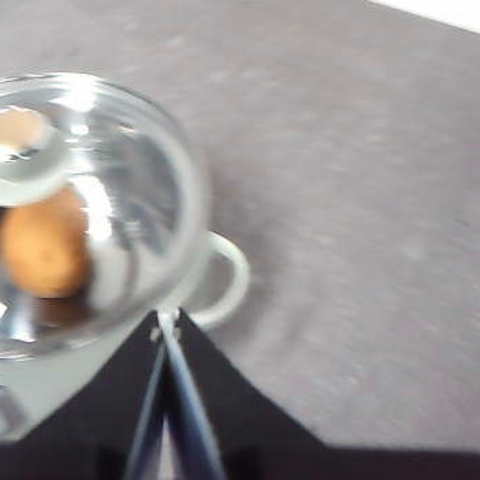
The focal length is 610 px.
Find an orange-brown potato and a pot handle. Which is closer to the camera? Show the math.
Orange-brown potato: pixel (41, 235), depth ≈ 42.6 cm
Pot handle: pixel (240, 267), depth ≈ 38.6 cm
Depths: 38.6 < 42.6
Closer: pot handle
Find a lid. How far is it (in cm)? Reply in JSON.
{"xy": [60, 171], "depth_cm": 37.8}
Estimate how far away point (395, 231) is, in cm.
54.4
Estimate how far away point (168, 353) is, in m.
0.109
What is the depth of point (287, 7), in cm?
76.6
